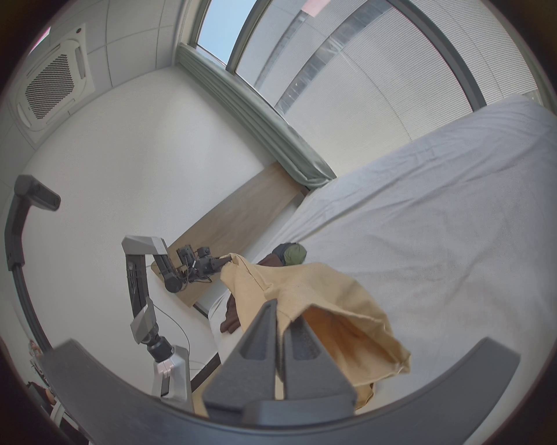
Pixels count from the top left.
Prompt: Is the spot at x=208, y=222 less than 2500mm away from where the picture was taken? Answer yes or no.
Response: yes

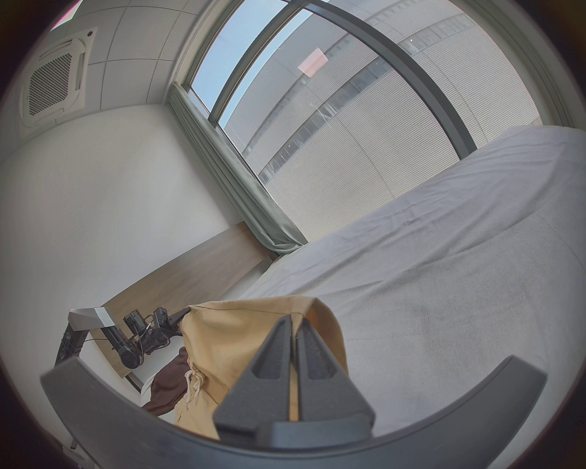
Prompt: Is the spot at x=406, y=192 less than 2000mm away from where the picture was taken? Answer yes or no.
Response: yes

